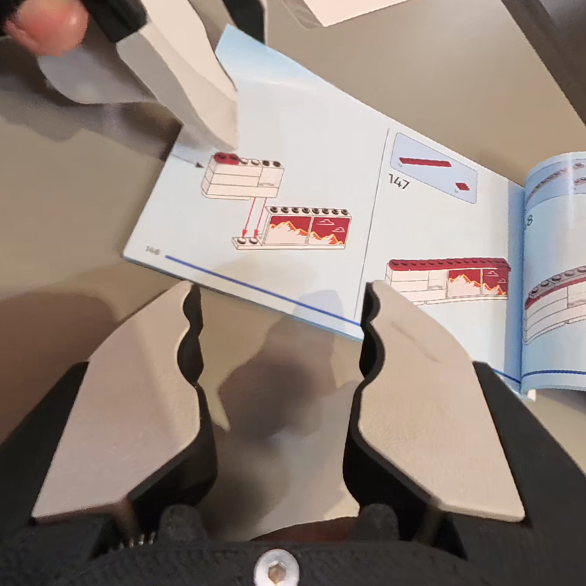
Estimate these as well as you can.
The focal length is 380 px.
1. ok so the spot at pixel (433,52) and the spot at pixel (97,254), which one is further away from the camera in this shot
spot at pixel (433,52)
2. At what distance from the camera does the spot at pixel (523,139) appear? Answer in cm.
25.9
3. Estimate depth: the spot at pixel (418,111). Answer in cm.
23.4
4. What is the depth value of the spot at pixel (514,54)? Answer in cm.
28.9
5. Estimate the distance from the camera to the spot at pixel (81,73). Answer in cm.
13.3
